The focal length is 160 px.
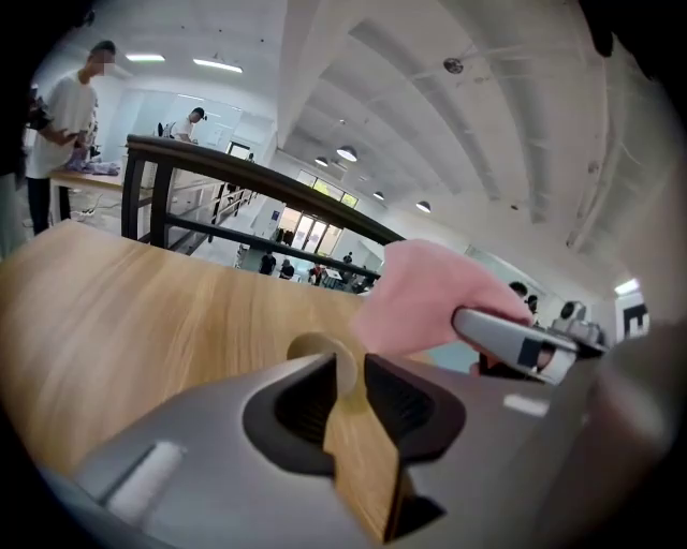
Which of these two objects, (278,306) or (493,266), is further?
(493,266)

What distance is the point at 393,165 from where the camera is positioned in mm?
5421

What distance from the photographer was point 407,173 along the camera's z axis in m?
5.486

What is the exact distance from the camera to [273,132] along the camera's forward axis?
333.8 centimetres

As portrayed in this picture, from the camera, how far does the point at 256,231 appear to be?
22.651ft

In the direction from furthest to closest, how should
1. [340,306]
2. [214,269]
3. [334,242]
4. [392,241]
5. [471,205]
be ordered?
[334,242] → [471,205] → [392,241] → [340,306] → [214,269]

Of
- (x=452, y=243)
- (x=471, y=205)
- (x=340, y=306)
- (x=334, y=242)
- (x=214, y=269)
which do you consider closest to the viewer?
(x=214, y=269)

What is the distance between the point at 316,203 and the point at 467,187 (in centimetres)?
631.4

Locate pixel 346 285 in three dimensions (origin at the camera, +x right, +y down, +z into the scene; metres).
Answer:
(-0.098, 0.525, 7.749)

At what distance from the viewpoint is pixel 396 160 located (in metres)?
4.946

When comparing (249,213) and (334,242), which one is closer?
(249,213)

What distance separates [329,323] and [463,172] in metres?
5.886

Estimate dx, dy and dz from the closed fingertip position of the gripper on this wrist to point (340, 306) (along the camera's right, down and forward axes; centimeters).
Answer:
(-3.0, 4.1, 37.4)

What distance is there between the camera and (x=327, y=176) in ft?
20.989

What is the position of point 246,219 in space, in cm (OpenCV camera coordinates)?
(-199.5, -109.3, 278.8)

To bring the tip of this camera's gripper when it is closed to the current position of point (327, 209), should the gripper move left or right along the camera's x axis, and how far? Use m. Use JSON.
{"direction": "left", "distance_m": 0.080}

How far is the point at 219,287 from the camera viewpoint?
0.301m

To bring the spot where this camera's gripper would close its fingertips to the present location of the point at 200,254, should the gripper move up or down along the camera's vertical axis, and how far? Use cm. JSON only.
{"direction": "up", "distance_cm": 23.7}

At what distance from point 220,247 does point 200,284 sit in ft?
5.971

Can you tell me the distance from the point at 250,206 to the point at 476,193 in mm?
7136

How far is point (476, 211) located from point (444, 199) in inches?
52.31

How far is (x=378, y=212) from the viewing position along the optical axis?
758.3 cm

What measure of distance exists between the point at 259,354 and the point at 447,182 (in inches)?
269.76

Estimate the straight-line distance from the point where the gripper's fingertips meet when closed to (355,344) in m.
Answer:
0.289

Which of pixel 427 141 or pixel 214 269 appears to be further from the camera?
pixel 427 141

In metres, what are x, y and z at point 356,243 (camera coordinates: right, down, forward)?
(0.441, -1.576, 8.139)

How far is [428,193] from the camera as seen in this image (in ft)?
19.602
